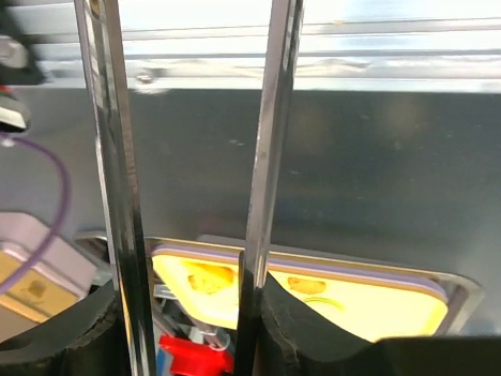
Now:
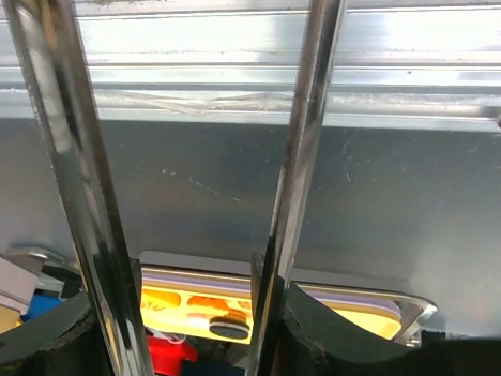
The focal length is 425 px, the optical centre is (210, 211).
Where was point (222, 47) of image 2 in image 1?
hidden
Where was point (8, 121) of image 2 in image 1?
hidden
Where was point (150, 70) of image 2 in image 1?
[235, 39]
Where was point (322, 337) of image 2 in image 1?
on the gripper
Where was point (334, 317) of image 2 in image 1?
on the gripper
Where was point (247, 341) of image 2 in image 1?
hidden
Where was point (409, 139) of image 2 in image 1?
[453, 103]
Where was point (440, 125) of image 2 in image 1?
[481, 88]
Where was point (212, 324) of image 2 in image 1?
hidden
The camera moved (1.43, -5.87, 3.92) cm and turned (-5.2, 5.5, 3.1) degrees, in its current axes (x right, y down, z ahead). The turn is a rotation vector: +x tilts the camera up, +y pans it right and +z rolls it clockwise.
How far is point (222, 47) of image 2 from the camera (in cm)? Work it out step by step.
In image 1: hidden, so can't triangulate
Depth ~ 19.0 cm
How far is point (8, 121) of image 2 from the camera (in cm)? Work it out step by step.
In image 1: hidden, so can't triangulate
Depth ~ 27.3 cm
